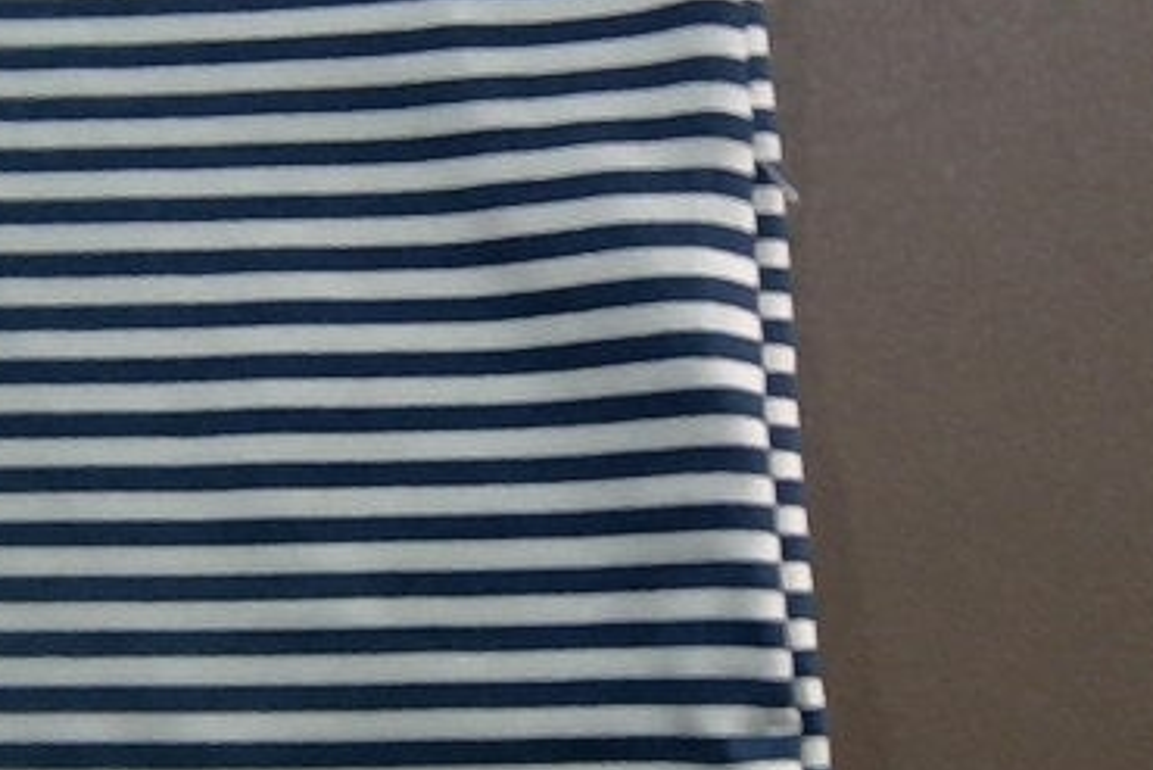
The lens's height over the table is 168 mm.
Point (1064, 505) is 0 mm above the table.
